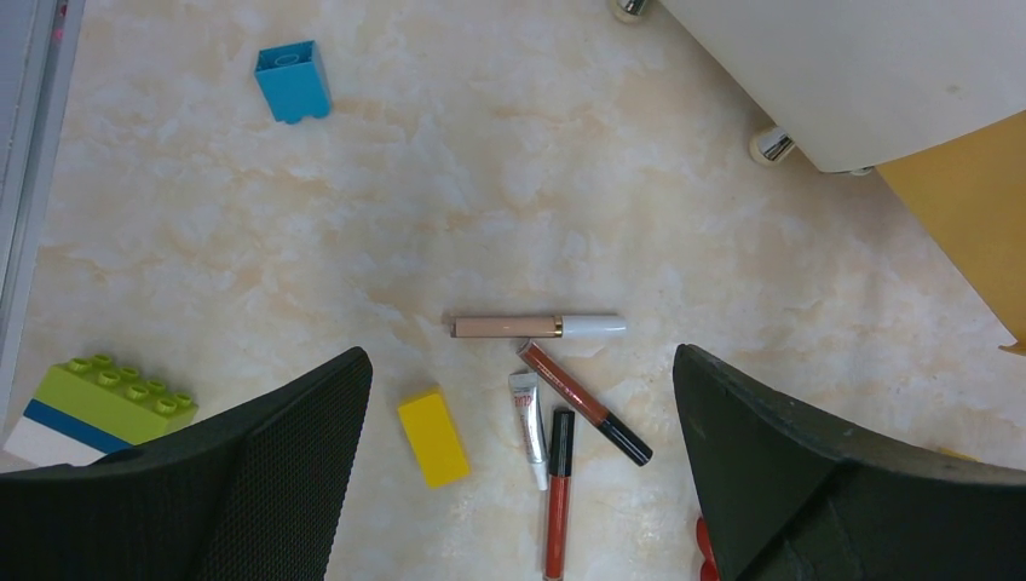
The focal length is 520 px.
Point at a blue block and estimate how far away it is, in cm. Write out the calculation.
Pixel: (289, 69)
Edges: (284, 46), (300, 119)
Apparent span = sqrt((300 - 284)**2 + (119 - 46)**2) = 75 px
Actual span ~ 4.2 cm
Depth = focal length * actual span / apparent span = 520 * 4.2 / 75 = 29.1 cm
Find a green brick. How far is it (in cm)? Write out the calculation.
Pixel: (122, 402)
Edges: (103, 429), (132, 368)
Apparent span = sqrt((132 - 103)**2 + (429 - 368)**2) = 68 px
Actual span ~ 3.6 cm
Depth = focal length * actual span / apparent span = 520 * 3.6 / 68 = 27.5 cm
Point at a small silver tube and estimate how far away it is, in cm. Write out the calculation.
Pixel: (522, 380)
Edges: (522, 373), (533, 473)
Apparent span = sqrt((533 - 522)**2 + (473 - 373)**2) = 101 px
Actual span ~ 6.0 cm
Depth = focal length * actual span / apparent span = 520 * 6.0 / 101 = 30.9 cm
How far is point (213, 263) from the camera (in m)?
0.300
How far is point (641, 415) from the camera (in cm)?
32.8
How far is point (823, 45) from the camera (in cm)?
19.4
